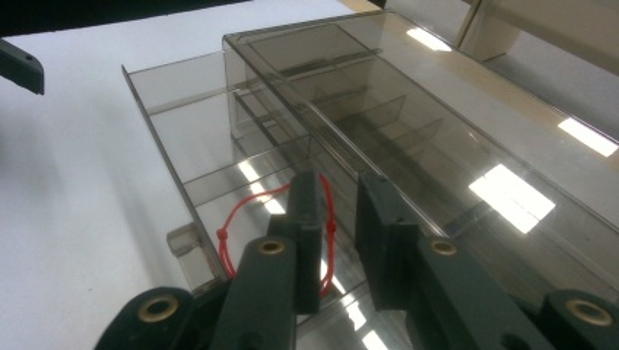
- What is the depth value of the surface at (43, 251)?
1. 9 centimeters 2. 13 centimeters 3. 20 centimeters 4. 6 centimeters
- 3.
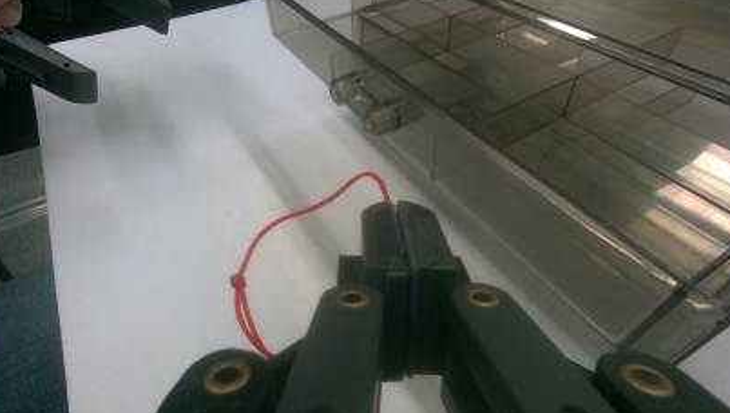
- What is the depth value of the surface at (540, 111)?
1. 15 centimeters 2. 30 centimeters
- 1.
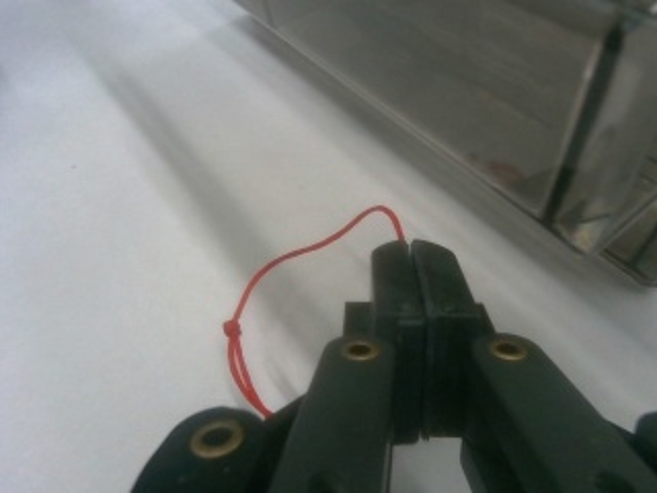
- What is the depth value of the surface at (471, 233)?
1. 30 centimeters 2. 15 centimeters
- 2.
